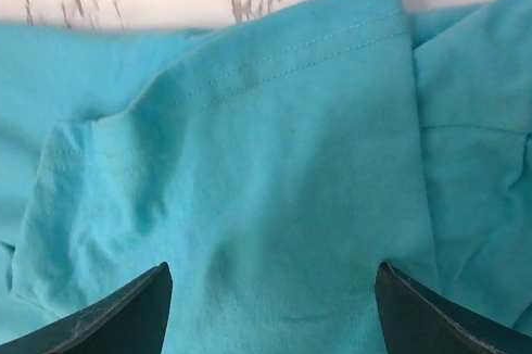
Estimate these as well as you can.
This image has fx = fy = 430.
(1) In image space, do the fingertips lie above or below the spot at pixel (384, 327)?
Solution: Above.
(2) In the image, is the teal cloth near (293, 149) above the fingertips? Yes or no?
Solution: Yes.
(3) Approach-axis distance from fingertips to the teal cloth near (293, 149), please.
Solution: About 3.1 cm.
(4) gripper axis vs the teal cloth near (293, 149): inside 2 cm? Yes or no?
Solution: no
